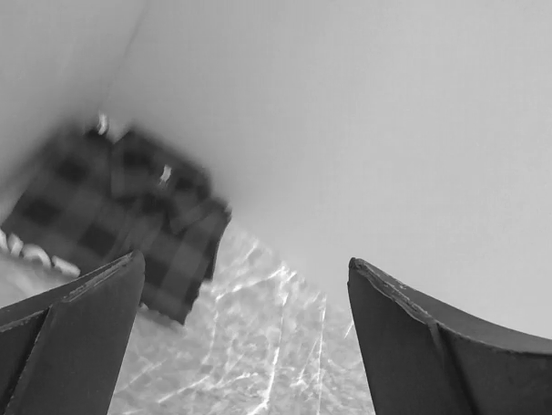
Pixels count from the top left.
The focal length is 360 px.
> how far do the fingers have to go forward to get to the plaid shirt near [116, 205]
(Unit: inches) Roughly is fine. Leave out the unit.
10
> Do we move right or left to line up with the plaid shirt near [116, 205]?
left
